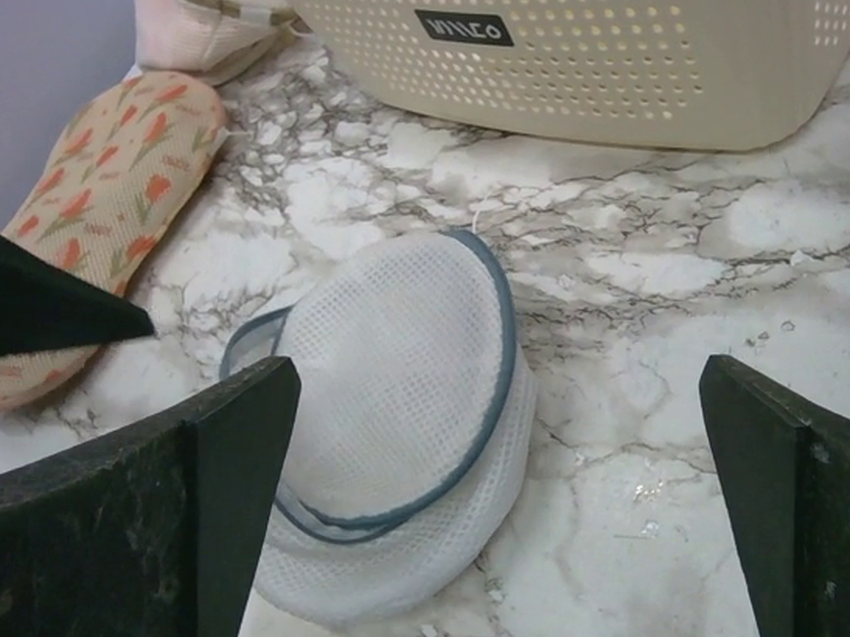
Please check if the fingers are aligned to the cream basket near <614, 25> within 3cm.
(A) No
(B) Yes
(A)
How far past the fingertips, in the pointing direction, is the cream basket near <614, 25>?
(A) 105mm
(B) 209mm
(B)
